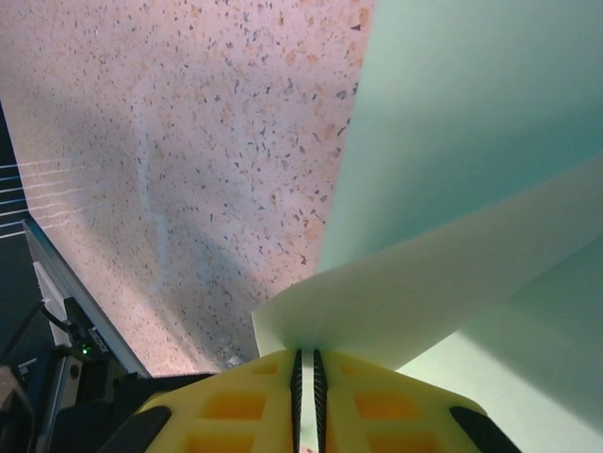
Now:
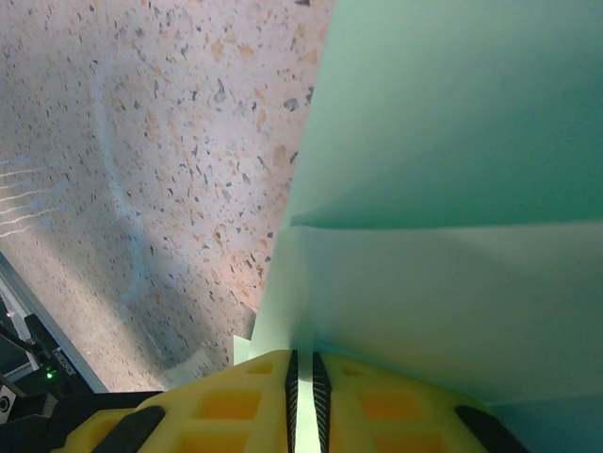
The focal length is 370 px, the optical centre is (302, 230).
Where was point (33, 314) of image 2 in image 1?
[71, 297]
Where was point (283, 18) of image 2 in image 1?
[341, 37]
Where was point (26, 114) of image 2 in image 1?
[110, 110]
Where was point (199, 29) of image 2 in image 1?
[278, 44]
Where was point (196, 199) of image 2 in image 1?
[259, 170]
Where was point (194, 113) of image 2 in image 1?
[266, 103]
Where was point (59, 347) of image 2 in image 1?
[95, 327]
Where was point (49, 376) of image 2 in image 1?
[84, 351]
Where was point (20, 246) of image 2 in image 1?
[72, 231]
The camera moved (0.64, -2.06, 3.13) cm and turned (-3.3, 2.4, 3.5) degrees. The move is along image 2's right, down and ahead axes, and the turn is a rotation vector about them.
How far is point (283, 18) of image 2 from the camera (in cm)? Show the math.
Match in image 1: (341, 37)
Lens distortion: small
With the camera's turn undone = (341, 37) rotated by (3.3, -2.4, -3.5) degrees = (314, 8)
Parallax in x = 314 - 283 = 31 px
Pixels from centre = 314 - 302 = 12 px
Depth = (focal length * move right - pixels from centre * move ahead) / parallax = (370 * 0.64 - 12 * 3.13) / 31 = (236.8 - 37.56) / 31 = 199.24 / 31 = 6.4 cm
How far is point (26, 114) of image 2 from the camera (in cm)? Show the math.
Match in image 1: (110, 110)
Lens distortion: small
With the camera's turn undone = (110, 110) rotated by (3.3, -2.4, -3.5) degrees = (78, 96)
Parallax in x = 78 - 26 = 52 px
Pixels from centre = 78 - 302 = -224 px
Depth = (focal length * move right - pixels from centre * move ahead) / parallax = (370 * 0.64 - (-224) * 3.13) / 52 = (236.8 - (-701.12)) / 52 = 937.92 / 52 = 18.0 cm
